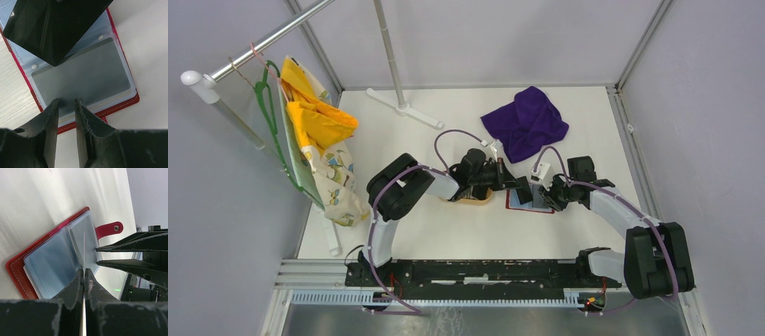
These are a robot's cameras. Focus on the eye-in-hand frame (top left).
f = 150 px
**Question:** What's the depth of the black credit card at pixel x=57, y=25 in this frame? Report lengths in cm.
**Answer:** about 11.6 centimetres

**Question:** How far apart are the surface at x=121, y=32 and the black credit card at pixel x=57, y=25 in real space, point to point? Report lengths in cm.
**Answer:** about 7.0 centimetres

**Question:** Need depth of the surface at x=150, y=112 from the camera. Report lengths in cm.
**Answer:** about 17.6 centimetres

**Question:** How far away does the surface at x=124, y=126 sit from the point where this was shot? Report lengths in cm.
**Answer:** about 17.6 centimetres

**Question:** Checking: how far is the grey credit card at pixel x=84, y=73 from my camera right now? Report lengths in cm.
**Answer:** about 14.7 centimetres

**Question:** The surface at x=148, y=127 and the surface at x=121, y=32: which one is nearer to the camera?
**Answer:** the surface at x=121, y=32

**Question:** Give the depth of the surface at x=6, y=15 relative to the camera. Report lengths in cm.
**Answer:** about 13.1 centimetres

